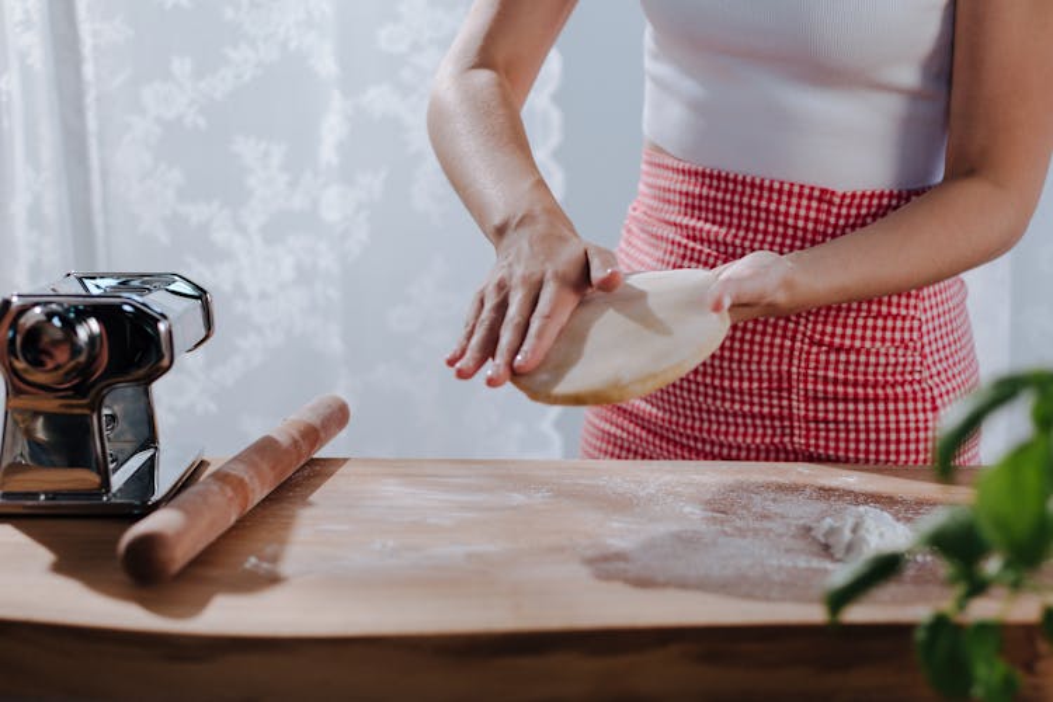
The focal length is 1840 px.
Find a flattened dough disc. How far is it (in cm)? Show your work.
Location: (631, 341)
Endpoints: (527, 395), (712, 282)
Size in the image = √((712 - 527)² + (395 - 282)²) = 217 px
Actual size ≈ 19.7 cm
Depth = focal length · actual size / size in the image = 1840 · 19.7 / 217 = 167.0 cm
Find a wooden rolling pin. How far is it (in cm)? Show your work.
Location: (226, 493)
Endpoints: (125, 569), (344, 403)
Size in the image = √((344 - 125)² + (569 - 403)²) = 275 px
Actual size ≈ 23.4 cm
Depth = focal length · actual size / size in the image = 1840 · 23.4 / 275 = 156.6 cm
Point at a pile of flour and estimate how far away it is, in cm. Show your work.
Location: (861, 532)
Endpoints: (812, 534), (913, 532)
Size in the image = √((913 - 812)² + (534 - 532)²) = 101 px
Actual size ≈ 8.5 cm
Depth = focal length · actual size / size in the image = 1840 · 8.5 / 101 = 154.9 cm
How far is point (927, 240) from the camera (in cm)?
185.6
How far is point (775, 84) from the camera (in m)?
1.987
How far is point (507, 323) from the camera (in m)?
1.739
